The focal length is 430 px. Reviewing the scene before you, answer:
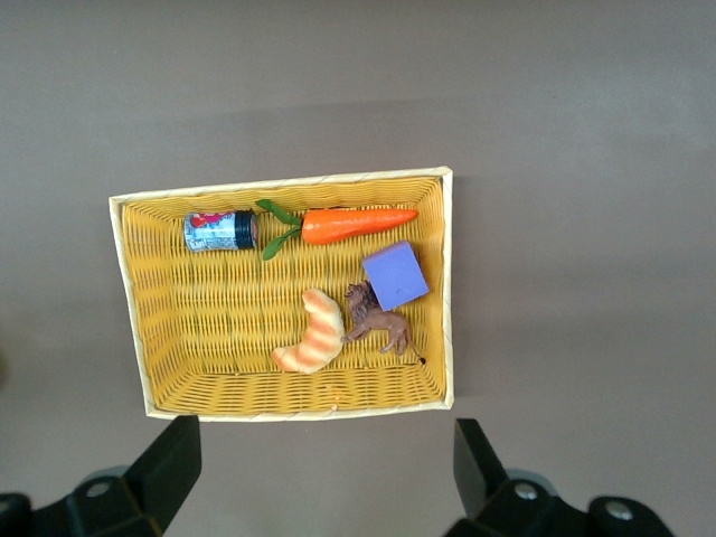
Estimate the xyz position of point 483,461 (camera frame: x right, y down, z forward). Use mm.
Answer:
(34, 53, 118)

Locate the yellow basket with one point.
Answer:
(125, 291)

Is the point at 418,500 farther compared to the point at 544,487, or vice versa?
the point at 418,500

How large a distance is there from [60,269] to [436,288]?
0.495 metres

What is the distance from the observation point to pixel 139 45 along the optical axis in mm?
523

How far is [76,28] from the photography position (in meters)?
0.521

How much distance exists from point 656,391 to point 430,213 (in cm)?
39.7

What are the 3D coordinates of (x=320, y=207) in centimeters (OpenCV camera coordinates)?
(-5.0, -7.8, 53.7)

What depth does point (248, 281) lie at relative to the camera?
1.853 feet

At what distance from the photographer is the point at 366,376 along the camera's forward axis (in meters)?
0.572

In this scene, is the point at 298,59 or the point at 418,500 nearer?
the point at 298,59

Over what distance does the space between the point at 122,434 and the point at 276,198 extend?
413 millimetres

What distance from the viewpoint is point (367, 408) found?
0.527 metres

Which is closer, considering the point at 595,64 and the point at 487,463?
the point at 487,463

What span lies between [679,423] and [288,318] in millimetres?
552

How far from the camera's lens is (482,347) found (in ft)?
1.888

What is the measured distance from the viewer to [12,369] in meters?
0.600

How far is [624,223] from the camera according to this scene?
545mm
